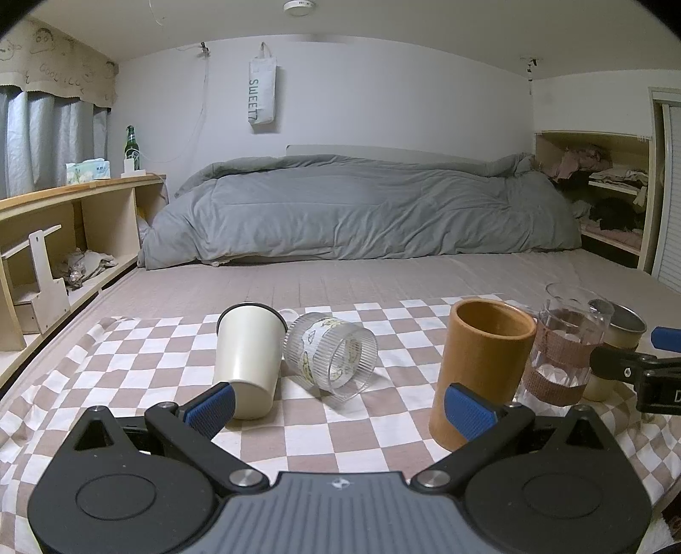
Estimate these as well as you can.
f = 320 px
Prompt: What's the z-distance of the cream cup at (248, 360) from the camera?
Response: 28.7 cm.

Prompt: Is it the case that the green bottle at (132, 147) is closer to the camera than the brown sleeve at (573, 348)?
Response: No.

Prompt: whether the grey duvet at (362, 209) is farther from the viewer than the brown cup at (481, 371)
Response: Yes.

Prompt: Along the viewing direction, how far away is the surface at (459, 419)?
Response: 12.3 cm.

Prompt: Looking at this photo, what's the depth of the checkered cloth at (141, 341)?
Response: 40.3 cm.

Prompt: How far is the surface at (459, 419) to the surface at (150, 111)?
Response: 161.1 cm.

